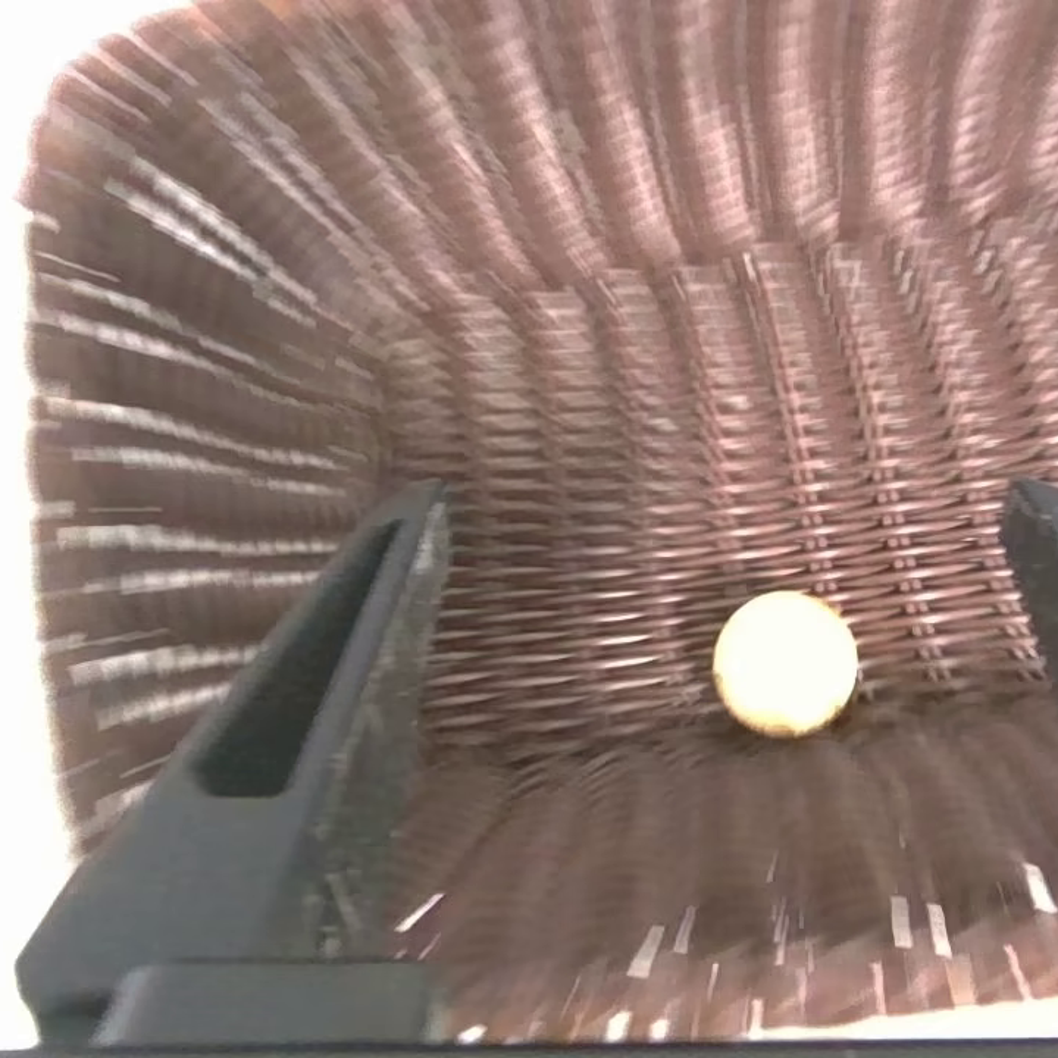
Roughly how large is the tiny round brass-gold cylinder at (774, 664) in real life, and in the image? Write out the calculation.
True span ≈ 3.9 cm
Opposite edges: (713, 664), (860, 664)
Span in the image = 860 − 713 = 147 px
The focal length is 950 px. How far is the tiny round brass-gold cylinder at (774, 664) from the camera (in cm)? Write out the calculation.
Distance from the camera = focal length × true span ÷ span in the image = 950 × 3.9 ÷ 147 = 25.2 cm
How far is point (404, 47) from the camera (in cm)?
21.1
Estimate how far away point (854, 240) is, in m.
0.28
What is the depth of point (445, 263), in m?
0.28
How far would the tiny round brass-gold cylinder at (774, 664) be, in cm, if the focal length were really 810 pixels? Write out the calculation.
Distance from the camera = focal length × true span ÷ span in the image = 810 × 3.9 ÷ 147 = 21.5 cm
